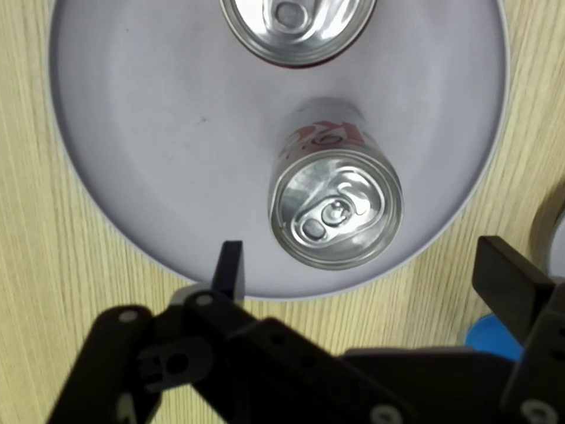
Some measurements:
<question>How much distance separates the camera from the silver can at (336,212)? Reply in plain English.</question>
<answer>About 172 mm from the camera.</answer>
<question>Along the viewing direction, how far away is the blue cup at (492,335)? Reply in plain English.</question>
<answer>It's roughly 297 mm from the lens.</answer>
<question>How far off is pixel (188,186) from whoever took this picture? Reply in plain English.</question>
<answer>Somewhere near 286 mm.</answer>
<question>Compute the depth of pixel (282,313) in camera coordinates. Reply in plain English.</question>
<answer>I'd estimate 326 mm.</answer>
